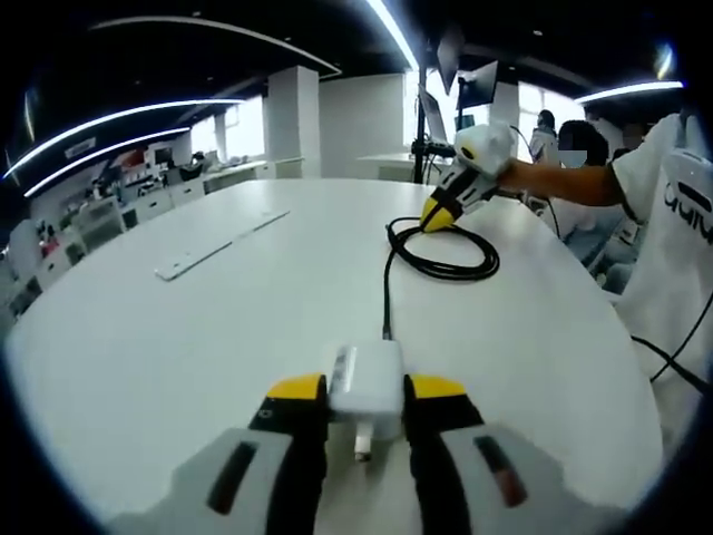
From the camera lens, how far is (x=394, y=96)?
13.038ft

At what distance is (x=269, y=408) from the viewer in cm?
7.1

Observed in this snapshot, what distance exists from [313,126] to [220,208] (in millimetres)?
4406

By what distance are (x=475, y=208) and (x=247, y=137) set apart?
19.864 ft

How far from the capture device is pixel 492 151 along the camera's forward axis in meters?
0.246

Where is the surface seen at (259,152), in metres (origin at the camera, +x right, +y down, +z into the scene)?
(-2.434, -2.715, 4.706)

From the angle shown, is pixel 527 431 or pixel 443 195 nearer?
pixel 527 431

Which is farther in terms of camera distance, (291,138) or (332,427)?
(291,138)

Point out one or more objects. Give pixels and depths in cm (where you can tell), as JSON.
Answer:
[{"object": "flat white strip", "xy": [217, 239], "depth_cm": 36.2}, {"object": "adapter", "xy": [365, 385], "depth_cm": 9.3}, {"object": "loose coil", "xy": [443, 247], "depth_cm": 31.5}, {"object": "black cable", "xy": [387, 285]}, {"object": "white table", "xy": [223, 323], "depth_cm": 18.2}]

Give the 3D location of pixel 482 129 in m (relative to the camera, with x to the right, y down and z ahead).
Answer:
(0.160, -0.181, 0.241)

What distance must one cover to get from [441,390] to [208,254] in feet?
1.170

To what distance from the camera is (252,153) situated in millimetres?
4759

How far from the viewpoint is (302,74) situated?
3300mm

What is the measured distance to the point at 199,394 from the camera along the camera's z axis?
0.116 m

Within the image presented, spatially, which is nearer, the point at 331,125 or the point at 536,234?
the point at 536,234

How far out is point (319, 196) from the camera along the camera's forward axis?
612 mm

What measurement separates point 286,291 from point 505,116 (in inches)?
216.55

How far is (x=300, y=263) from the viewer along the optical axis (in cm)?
28.0
